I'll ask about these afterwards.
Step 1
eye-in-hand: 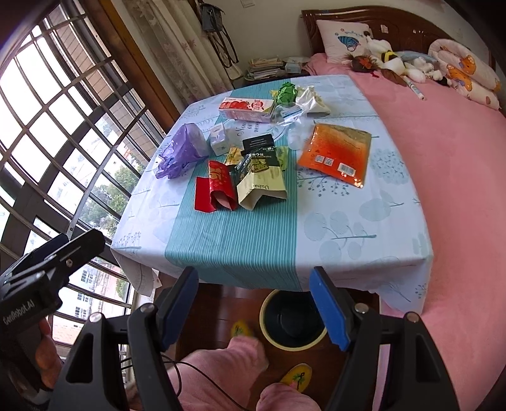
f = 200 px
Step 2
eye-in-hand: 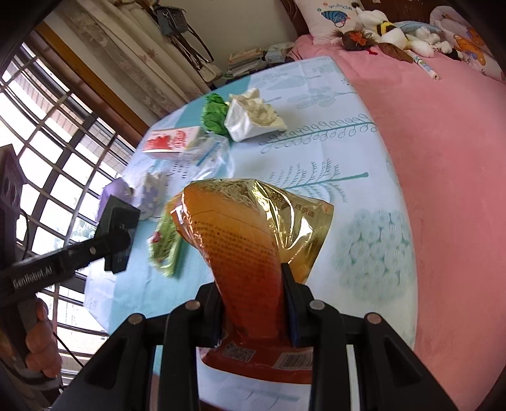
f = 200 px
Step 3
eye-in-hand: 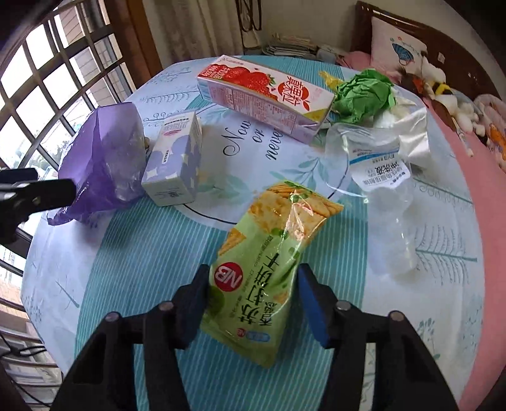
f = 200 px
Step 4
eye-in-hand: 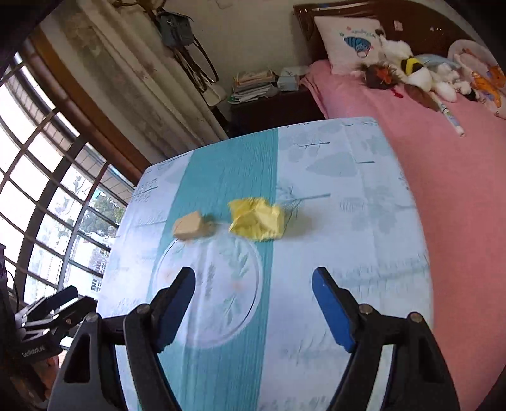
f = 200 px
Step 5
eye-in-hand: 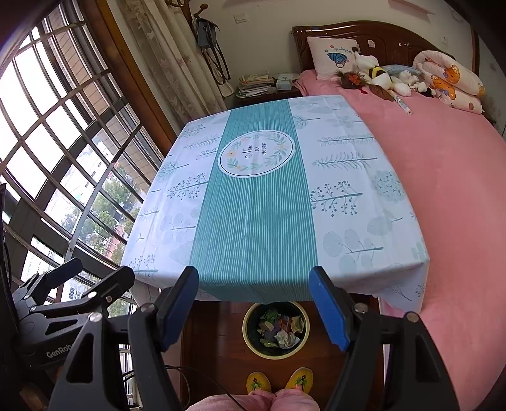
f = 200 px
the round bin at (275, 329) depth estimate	70 cm
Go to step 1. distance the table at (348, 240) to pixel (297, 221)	8 cm
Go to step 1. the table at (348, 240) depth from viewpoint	24 cm
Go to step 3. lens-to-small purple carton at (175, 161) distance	13 cm
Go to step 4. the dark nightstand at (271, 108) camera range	88 cm
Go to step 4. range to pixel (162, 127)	75 cm
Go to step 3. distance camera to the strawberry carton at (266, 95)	15 cm
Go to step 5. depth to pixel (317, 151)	43 cm
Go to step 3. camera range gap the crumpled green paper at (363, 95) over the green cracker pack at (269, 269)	2 cm
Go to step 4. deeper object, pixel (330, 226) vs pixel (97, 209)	Pixel (97, 209)
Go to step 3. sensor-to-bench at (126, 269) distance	13 cm
